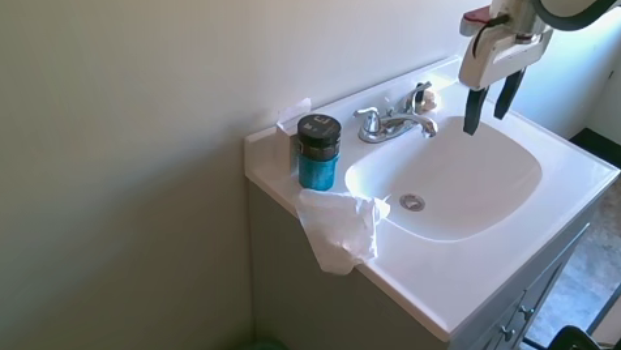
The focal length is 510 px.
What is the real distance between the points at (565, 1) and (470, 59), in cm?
16.4
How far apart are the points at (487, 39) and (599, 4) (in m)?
0.163
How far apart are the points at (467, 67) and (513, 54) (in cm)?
8.7
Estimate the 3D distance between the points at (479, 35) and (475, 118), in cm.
14.9
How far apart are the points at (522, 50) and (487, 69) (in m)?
0.092
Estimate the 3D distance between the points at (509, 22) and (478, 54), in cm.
6.4
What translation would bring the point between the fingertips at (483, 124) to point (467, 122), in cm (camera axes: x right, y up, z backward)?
-3.4, -0.3, 4.2
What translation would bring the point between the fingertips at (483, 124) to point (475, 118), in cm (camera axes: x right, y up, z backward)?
-2.5, 0.0, 5.9
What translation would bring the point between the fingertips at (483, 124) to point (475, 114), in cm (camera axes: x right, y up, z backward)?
-2.6, 0.5, 6.3
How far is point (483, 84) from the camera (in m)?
0.733
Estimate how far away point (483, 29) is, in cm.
68.2
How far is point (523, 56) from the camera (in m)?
0.784
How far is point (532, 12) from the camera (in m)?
0.692
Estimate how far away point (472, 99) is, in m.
0.783
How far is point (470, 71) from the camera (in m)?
0.716
